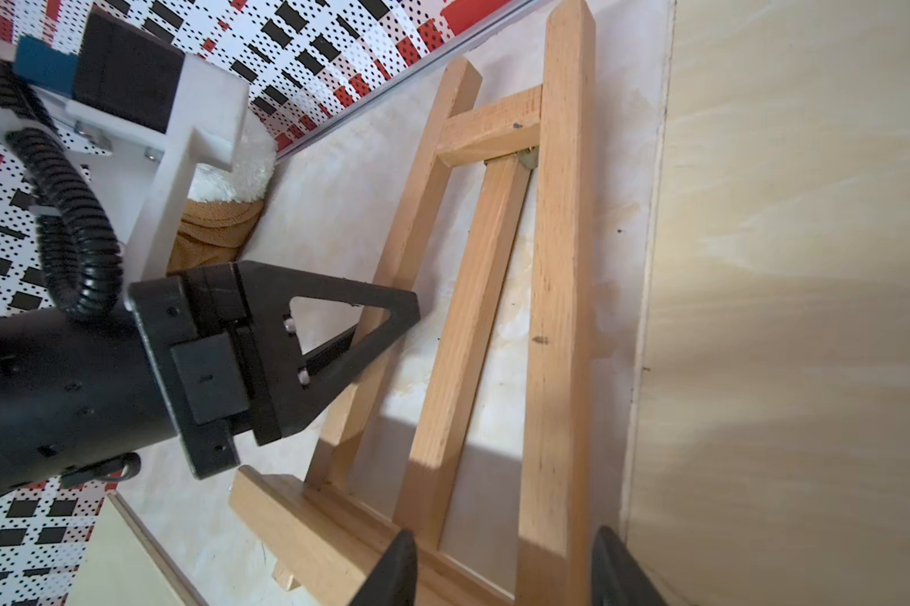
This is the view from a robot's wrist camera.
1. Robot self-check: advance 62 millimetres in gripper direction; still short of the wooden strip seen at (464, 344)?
Yes
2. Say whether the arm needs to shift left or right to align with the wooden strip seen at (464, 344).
left
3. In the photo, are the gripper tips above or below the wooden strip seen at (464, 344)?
Below
